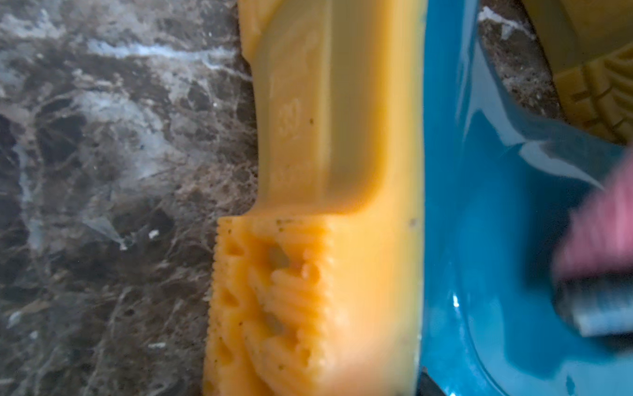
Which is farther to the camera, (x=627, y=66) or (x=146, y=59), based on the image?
(x=627, y=66)

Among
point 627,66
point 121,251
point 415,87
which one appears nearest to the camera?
point 415,87

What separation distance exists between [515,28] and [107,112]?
0.767 ft

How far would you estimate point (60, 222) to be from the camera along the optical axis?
8.8 cm

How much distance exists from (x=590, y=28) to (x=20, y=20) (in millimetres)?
269

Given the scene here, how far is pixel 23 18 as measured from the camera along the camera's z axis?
9.1 centimetres

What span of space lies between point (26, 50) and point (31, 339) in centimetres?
7.8

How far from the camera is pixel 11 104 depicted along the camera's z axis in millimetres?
87

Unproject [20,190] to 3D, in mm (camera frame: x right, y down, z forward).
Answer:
(-84, -2, 85)

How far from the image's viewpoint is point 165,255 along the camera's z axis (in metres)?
0.099

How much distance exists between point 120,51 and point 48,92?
0.024 metres

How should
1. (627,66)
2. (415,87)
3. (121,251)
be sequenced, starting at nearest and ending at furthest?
(415,87)
(121,251)
(627,66)

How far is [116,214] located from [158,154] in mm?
22

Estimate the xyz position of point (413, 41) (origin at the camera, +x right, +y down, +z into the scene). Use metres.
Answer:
(0.020, -0.030, 0.068)

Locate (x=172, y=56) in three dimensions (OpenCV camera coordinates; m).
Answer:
(-0.051, -0.046, 0.109)

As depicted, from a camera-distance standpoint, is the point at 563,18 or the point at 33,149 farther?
the point at 563,18

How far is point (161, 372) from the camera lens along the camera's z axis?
94 mm

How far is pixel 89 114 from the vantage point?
0.095 metres

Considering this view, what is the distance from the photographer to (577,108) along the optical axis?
0.702 feet

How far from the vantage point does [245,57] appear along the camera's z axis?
117 millimetres

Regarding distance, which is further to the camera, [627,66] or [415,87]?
[627,66]

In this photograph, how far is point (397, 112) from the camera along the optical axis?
0.067m

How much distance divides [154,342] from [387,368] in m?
0.072
